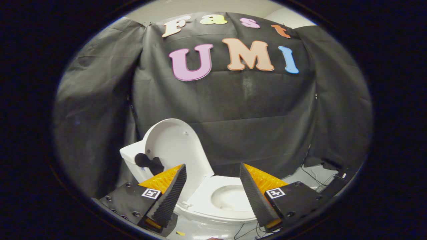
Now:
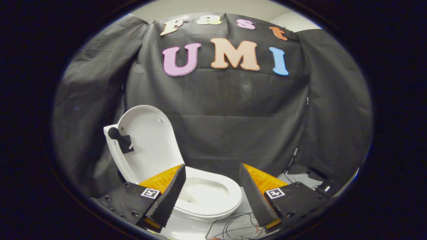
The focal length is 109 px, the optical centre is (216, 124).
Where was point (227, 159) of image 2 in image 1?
[251, 161]
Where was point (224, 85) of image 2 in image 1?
[242, 88]
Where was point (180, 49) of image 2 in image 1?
[190, 51]
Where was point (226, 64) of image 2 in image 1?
[243, 66]
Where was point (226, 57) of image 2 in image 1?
[241, 59]
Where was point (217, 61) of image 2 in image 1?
[233, 63]
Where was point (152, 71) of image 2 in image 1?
[160, 77]
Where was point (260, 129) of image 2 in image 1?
[279, 128]
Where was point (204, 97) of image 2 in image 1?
[223, 101]
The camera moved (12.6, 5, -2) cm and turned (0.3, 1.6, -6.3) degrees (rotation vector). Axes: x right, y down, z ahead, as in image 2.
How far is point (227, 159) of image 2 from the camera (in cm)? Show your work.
Match in image 1: (251, 161)
Lens distortion: too large to triangulate
Depth ~ 80.4 cm
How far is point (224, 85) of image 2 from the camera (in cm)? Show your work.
Match in image 1: (242, 88)
Lens distortion: too large to triangulate
Depth ~ 68.2 cm
